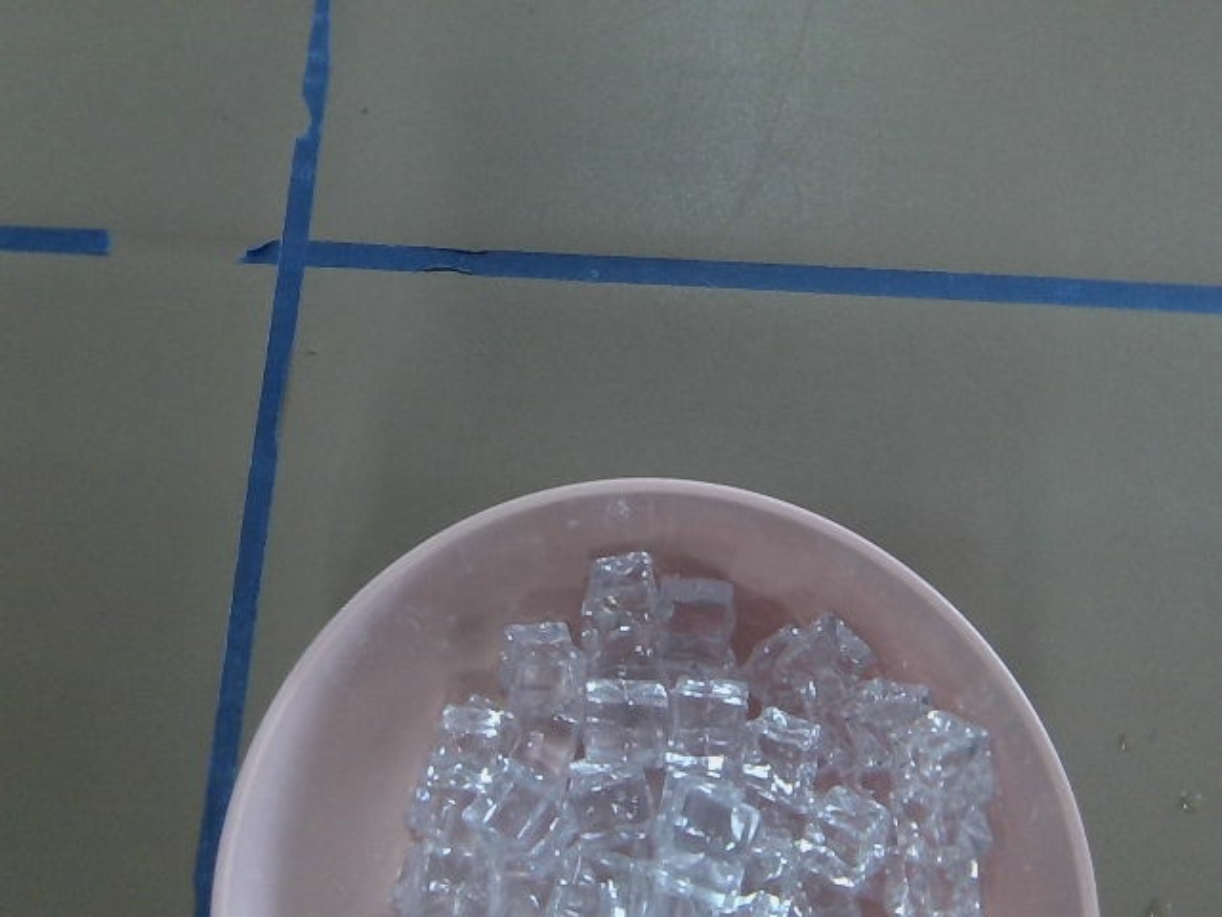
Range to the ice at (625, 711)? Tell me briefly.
Depth: 25.9cm.
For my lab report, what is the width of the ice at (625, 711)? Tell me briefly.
That'd be about 2.3cm.
